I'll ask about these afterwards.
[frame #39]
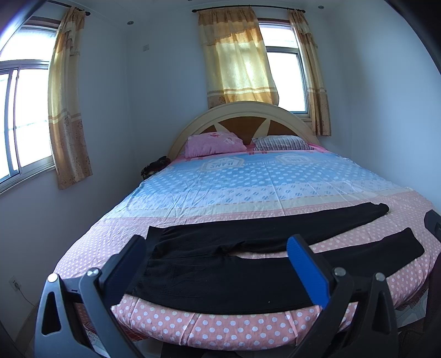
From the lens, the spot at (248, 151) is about 5.1ft away.
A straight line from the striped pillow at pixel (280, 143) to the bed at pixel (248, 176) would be 2.9ft long.
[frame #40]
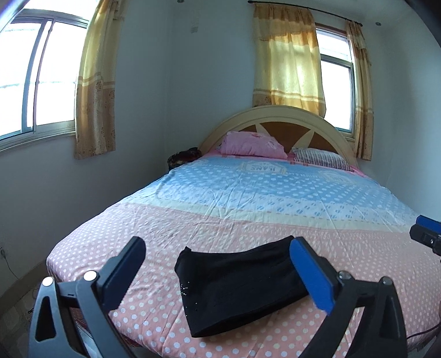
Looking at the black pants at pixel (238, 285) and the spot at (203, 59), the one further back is the spot at (203, 59).
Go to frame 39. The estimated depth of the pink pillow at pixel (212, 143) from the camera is 5.1ft.
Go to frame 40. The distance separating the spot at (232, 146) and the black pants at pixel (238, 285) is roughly 4.5ft.
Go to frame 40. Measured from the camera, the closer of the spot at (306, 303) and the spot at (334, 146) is the spot at (306, 303).
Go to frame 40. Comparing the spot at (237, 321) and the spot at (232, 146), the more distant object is the spot at (232, 146).
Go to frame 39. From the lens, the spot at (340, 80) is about 4.8ft away.
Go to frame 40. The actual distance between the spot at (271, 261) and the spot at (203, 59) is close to 7.4ft.
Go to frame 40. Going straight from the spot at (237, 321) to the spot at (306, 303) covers 0.5ft.
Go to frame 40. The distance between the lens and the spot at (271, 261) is 1.1ft.
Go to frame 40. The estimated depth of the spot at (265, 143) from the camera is 5.0ft.
